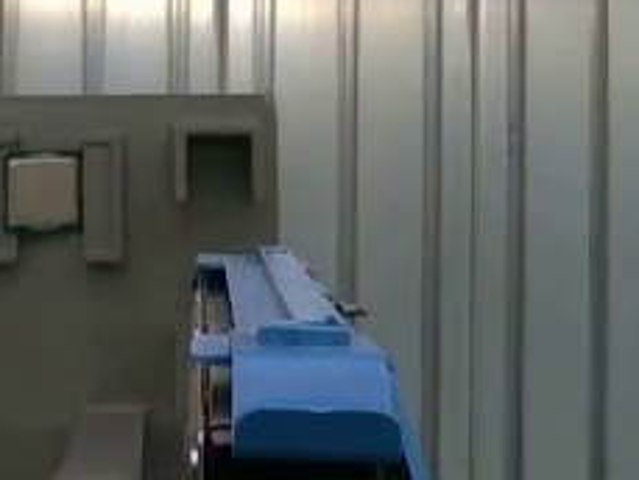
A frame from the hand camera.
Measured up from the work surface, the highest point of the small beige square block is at 20 millimetres.
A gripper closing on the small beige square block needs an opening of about 32 millimetres.
